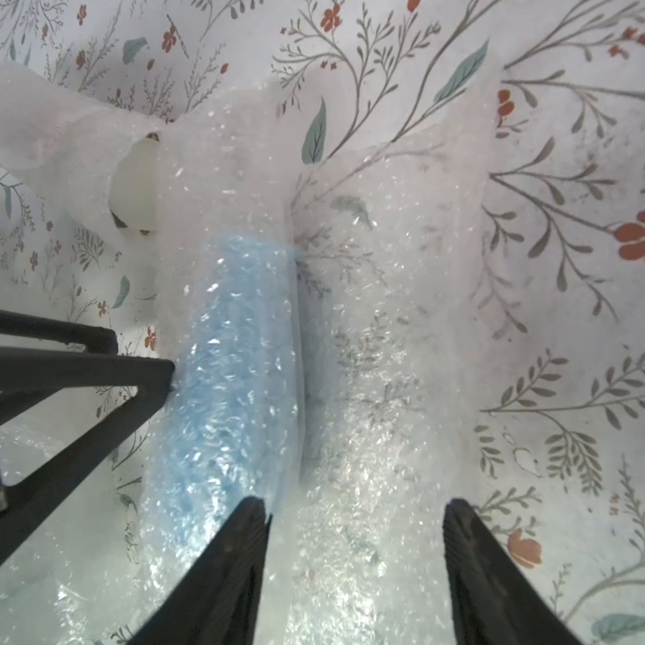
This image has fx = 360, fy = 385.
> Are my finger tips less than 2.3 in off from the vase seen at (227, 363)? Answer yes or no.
No
